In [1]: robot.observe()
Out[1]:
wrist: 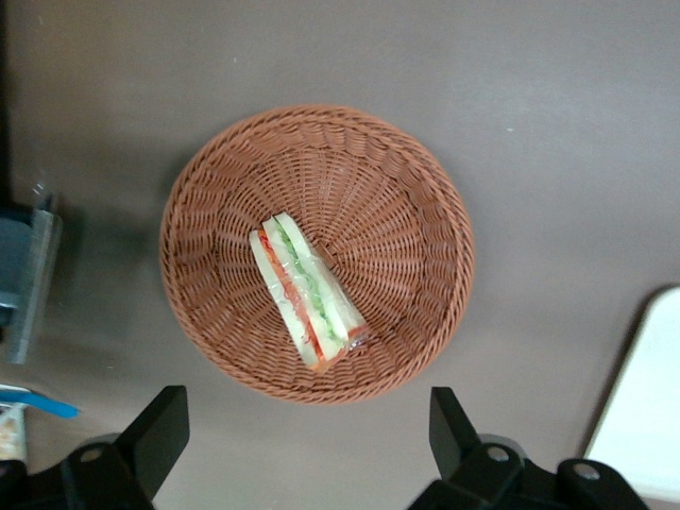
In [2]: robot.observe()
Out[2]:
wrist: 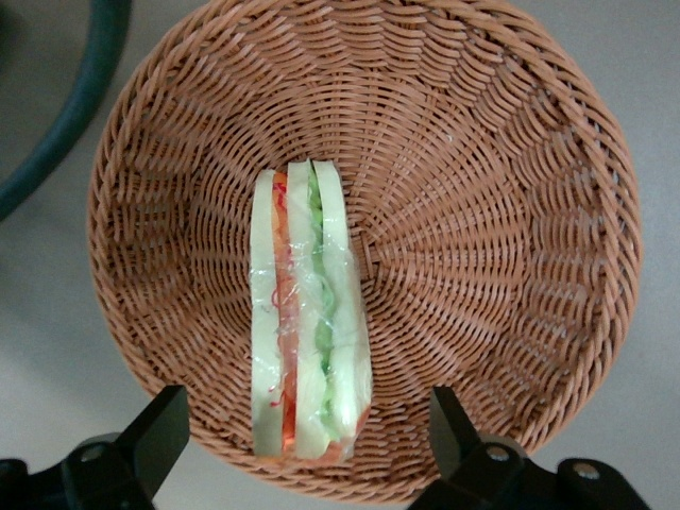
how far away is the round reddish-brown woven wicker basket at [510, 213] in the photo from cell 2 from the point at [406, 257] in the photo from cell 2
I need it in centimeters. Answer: 6.4 cm
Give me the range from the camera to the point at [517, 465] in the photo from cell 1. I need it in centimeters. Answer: 10.0 cm
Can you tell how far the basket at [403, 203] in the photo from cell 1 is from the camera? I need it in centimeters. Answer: 40.4 cm
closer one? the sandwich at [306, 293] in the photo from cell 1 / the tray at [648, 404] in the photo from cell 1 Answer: The sandwich
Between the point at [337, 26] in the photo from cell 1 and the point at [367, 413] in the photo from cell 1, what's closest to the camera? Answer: The point at [337, 26] in the photo from cell 1
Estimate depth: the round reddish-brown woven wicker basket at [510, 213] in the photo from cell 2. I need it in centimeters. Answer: 23.5 cm
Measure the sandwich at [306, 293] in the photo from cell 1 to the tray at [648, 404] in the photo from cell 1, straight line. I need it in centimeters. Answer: 41.7 cm
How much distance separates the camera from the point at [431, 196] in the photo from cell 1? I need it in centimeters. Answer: 36.6 cm
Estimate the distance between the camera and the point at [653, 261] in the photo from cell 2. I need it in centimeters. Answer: 24.4 cm
